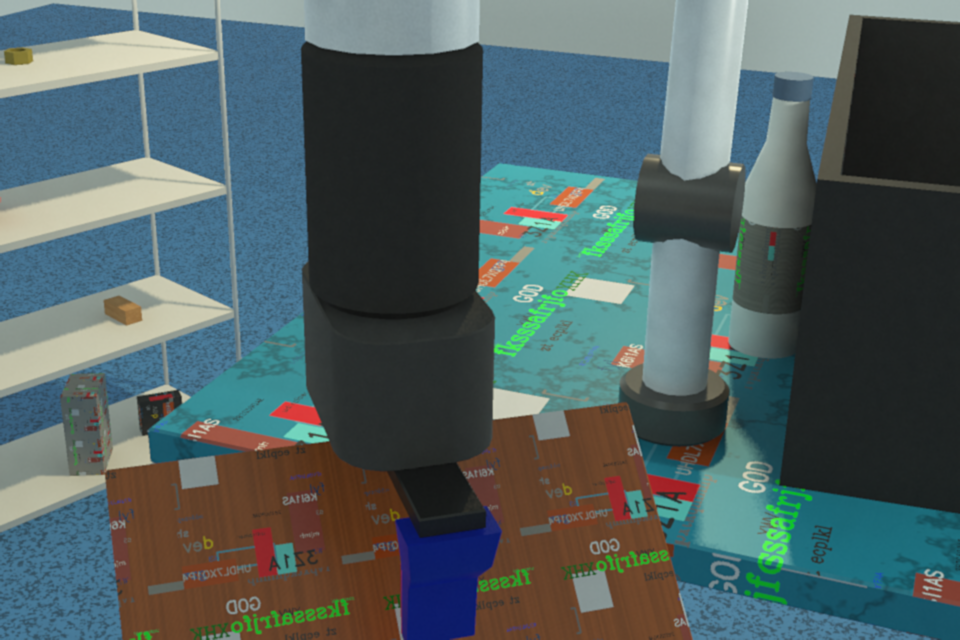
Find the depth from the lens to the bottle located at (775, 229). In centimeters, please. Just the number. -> 105.2
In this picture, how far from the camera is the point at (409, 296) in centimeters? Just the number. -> 36.1
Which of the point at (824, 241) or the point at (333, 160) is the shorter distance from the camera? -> point at (333, 160)
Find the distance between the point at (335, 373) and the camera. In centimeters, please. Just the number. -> 36.4
